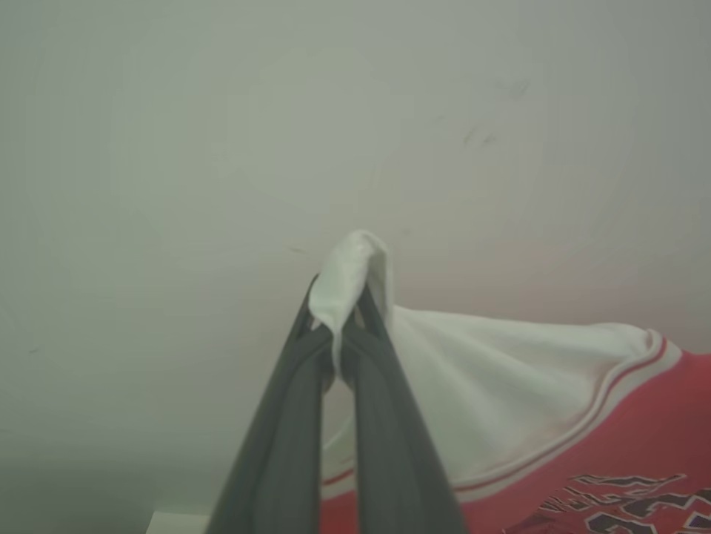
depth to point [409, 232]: 26.1 cm
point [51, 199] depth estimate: 26.4 cm
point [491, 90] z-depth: 22.9 cm
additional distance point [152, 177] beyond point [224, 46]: 3.9 cm
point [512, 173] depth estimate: 24.4 cm
